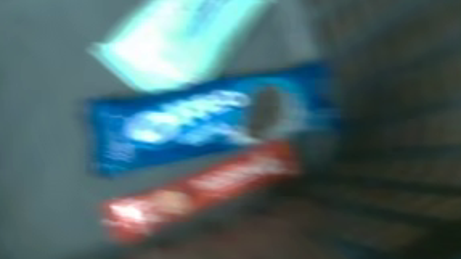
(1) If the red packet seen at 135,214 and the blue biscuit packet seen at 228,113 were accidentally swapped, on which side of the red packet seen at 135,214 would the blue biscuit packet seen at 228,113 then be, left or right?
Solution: left
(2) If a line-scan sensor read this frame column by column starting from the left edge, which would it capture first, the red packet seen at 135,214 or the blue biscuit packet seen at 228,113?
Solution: the red packet
